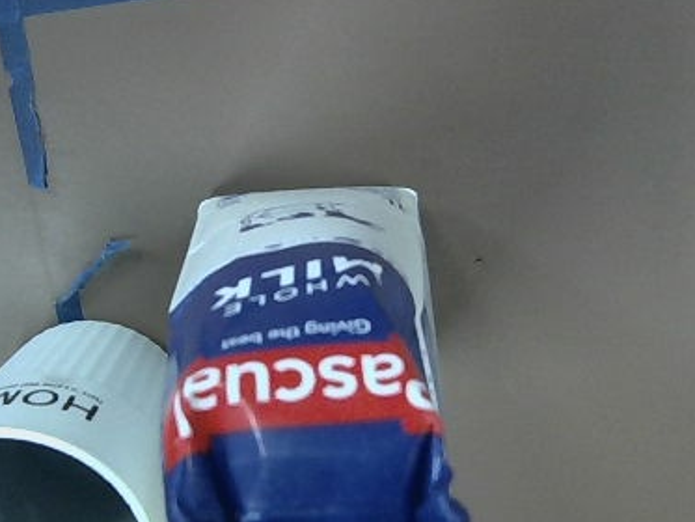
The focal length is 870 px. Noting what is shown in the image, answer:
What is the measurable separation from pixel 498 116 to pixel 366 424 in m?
0.184

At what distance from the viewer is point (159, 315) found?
1.050ft

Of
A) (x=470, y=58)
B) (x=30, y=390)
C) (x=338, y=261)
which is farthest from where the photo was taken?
(x=470, y=58)

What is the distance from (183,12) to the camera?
289 millimetres

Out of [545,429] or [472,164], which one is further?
[545,429]

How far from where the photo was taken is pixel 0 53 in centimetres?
29.1

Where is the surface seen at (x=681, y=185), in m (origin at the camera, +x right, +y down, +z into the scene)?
(0.113, -0.025, 0.310)

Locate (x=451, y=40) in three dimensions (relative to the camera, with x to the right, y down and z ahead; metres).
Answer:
(0.034, -0.073, 0.294)

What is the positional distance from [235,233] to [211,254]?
0.011 m

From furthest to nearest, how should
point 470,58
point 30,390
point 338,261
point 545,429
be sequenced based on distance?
1. point 545,429
2. point 470,58
3. point 30,390
4. point 338,261

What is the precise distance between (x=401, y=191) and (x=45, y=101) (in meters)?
0.128

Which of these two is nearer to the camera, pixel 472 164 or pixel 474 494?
pixel 472 164

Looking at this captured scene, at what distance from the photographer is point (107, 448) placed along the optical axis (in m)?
0.241

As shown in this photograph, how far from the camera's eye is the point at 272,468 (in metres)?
0.139

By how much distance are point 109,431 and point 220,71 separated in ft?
0.415

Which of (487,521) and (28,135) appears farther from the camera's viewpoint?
(487,521)

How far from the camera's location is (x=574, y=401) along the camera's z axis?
33.2 centimetres

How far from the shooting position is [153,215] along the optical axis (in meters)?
0.308

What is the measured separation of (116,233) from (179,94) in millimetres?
56

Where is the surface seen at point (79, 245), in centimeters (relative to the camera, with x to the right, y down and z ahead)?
(-9.8, -0.6, 31.1)

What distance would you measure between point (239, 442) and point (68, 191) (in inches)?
7.58

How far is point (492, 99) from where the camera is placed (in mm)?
300

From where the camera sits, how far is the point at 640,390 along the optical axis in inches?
13.06
